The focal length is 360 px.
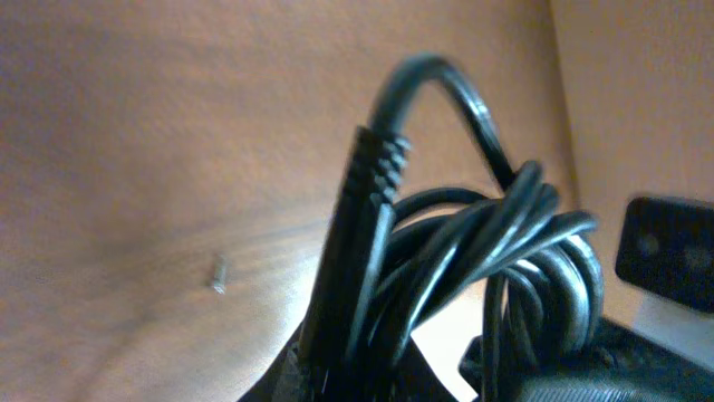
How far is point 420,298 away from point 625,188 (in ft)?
2.89

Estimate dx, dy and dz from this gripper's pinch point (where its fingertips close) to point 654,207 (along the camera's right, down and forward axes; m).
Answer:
(0.133, -0.031, 0.064)

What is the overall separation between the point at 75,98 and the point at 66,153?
31mm

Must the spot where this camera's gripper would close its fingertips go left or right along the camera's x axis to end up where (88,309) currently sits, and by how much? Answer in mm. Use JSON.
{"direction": "left", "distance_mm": 143}

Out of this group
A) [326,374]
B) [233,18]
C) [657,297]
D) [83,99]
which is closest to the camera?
[326,374]

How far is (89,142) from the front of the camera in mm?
198

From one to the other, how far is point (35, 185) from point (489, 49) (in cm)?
56.2

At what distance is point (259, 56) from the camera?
275mm

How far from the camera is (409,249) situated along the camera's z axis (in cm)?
8.5

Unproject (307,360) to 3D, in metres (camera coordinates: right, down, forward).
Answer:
(-0.009, 0.029, 0.067)

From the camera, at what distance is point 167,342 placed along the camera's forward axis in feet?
0.71

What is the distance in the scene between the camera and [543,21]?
0.73 meters

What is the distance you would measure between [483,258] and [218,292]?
205mm

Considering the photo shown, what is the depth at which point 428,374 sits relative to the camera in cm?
6.3

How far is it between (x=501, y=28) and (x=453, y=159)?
0.939ft

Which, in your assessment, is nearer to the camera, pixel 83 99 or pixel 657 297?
pixel 657 297

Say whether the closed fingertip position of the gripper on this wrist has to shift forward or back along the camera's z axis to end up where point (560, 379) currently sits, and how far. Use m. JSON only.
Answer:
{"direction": "forward", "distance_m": 0.022}

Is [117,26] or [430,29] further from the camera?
[430,29]

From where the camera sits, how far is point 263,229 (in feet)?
0.88

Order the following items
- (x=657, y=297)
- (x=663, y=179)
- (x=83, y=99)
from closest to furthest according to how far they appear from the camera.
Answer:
(x=657, y=297)
(x=83, y=99)
(x=663, y=179)

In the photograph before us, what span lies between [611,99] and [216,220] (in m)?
0.83

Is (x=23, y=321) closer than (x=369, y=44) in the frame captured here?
Yes

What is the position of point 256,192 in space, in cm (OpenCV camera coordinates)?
(-7.4, -0.7, 26.5)

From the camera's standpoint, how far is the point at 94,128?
20.0 centimetres

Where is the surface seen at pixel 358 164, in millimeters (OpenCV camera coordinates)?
(0, -7, 73)

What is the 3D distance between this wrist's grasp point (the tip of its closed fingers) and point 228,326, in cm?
17.9

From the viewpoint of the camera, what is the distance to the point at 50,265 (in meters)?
0.18
